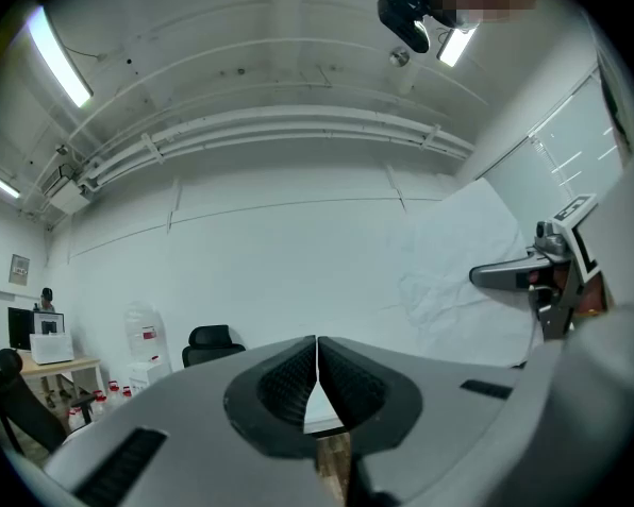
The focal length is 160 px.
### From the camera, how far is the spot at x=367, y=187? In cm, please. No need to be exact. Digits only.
168

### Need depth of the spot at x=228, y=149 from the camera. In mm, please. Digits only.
1688

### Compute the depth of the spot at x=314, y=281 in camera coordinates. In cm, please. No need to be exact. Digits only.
131

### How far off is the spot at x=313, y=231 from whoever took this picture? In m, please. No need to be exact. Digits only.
1.44

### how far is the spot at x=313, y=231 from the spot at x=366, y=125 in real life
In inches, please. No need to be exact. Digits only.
49

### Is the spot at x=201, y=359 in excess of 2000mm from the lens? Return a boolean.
False

